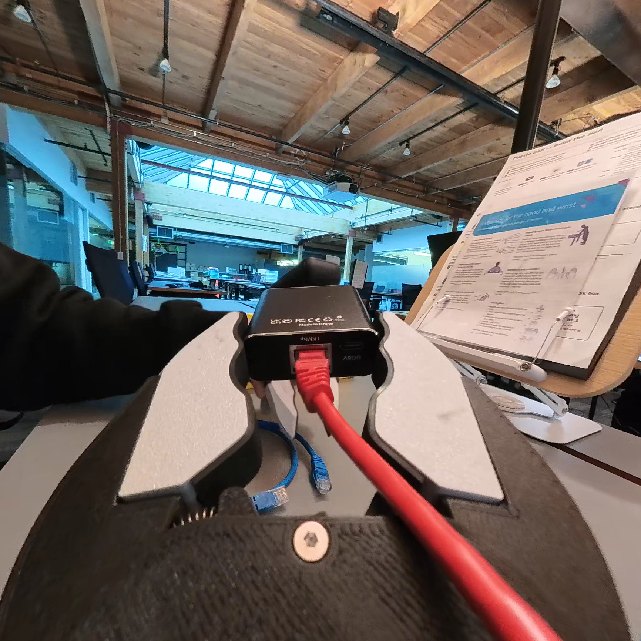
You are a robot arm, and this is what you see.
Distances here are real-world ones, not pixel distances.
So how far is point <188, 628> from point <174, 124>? The distance is about 230.2 inches.
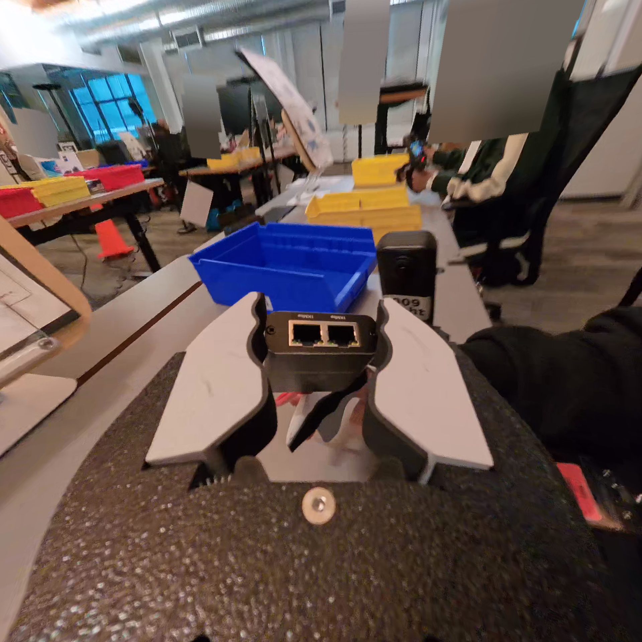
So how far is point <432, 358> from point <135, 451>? The distance is about 3.3 inches.
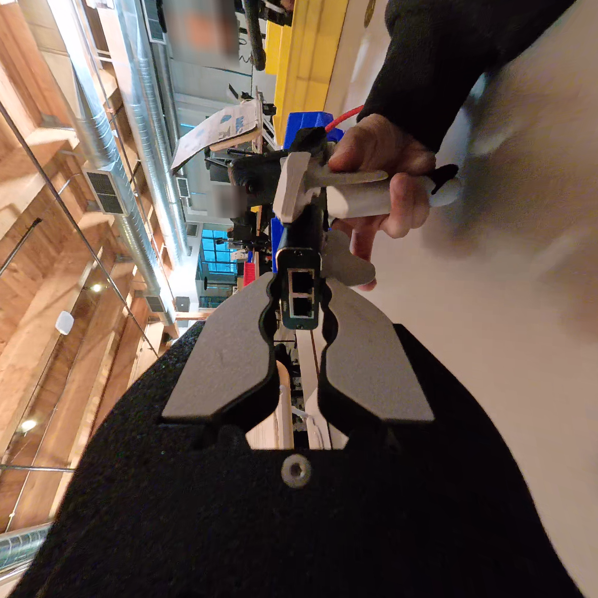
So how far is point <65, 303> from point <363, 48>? The distance is about 167.0 inches.
